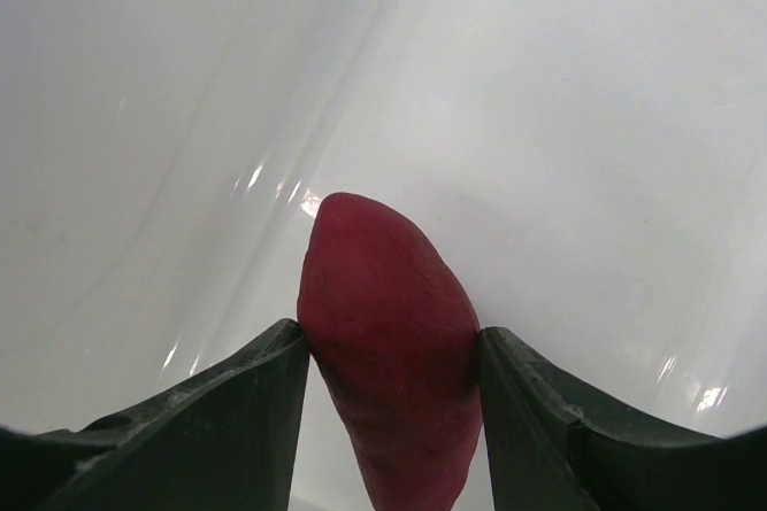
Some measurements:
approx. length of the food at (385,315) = 104 mm.
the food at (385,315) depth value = 127 mm.
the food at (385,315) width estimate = 45 mm.
